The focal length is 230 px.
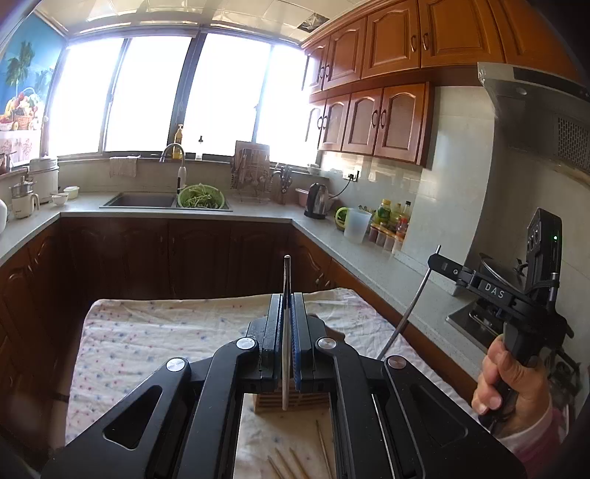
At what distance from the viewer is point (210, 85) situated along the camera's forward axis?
4.861ft

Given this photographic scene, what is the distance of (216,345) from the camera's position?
44.1 cm

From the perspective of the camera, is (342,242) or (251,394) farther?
(342,242)

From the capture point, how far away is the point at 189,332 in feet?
1.49

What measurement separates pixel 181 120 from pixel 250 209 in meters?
0.97

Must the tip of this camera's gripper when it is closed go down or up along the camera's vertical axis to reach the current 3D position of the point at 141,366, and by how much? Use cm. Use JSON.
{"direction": "down", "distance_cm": 20.8}

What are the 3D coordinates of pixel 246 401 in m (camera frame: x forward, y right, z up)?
(0.328, -0.066, -0.282)

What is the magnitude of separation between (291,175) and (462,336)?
1.59m

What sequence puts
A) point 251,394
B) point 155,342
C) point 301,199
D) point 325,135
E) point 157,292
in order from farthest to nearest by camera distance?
point 301,199 → point 325,135 → point 157,292 → point 155,342 → point 251,394

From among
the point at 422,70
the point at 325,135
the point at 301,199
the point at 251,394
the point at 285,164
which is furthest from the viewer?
the point at 285,164

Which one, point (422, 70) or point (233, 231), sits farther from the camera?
point (233, 231)

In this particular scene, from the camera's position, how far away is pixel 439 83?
64.6cm

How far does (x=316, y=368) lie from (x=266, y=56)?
2.23m

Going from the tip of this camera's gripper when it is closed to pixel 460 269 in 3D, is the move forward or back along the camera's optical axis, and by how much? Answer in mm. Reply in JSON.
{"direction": "forward", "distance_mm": 46}

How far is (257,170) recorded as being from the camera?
1.54m

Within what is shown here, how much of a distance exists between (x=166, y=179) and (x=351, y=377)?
1.73m

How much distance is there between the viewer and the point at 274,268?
4.757 feet

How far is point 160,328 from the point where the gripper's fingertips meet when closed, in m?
0.45

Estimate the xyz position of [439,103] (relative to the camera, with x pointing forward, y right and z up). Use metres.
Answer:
(0.709, 0.708, 0.631)

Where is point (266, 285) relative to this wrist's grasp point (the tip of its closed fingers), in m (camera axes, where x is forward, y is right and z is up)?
(1.348, -0.116, -0.252)

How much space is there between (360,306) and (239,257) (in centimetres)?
83.9

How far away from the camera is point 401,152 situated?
90.9cm

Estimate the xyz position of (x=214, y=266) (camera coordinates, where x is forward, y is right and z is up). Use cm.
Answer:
(129.5, -40.8, -14.6)

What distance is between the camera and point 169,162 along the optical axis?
142.9cm

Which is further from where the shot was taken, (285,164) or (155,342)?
(285,164)

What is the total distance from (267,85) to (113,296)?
6.607 feet

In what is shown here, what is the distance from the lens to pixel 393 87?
886 mm
